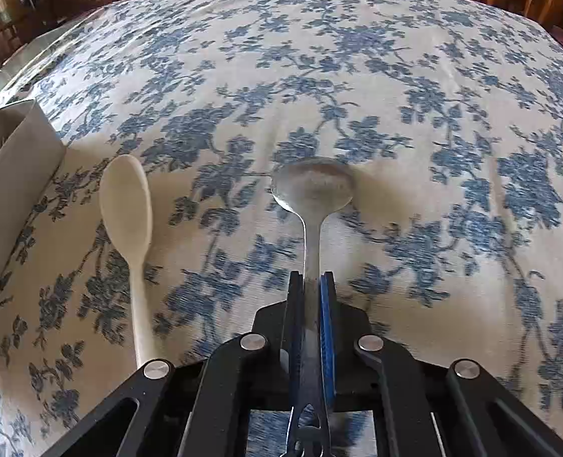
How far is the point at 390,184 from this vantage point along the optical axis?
0.159 metres

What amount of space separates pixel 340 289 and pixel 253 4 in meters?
0.407

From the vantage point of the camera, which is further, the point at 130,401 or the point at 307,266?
the point at 307,266

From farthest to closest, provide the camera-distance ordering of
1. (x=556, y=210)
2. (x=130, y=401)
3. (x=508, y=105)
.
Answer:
(x=508, y=105) → (x=556, y=210) → (x=130, y=401)

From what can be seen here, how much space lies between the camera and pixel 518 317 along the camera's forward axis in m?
0.110

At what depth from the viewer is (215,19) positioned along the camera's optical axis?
32.7 cm

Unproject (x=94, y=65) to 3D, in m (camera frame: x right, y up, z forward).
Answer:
(-0.249, 0.202, 0.306)

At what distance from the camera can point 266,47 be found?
259mm

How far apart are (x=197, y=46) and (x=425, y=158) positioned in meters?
0.261

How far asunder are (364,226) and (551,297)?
4.32 inches

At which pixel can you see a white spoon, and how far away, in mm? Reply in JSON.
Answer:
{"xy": [128, 214], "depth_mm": 156}

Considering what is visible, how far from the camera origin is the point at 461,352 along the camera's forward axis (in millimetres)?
108

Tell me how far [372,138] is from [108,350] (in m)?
0.190

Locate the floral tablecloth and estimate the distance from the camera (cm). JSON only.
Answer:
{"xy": [363, 69], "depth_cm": 22.3}

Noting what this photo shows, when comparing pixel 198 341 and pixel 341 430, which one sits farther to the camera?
pixel 198 341

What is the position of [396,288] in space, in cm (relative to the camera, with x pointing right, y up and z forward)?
(5.0, -2.7, 12.8)

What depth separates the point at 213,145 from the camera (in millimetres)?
189

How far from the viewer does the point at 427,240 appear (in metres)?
0.138

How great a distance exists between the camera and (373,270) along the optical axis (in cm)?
13.4

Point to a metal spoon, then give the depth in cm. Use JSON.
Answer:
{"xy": [313, 189], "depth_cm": 15.9}
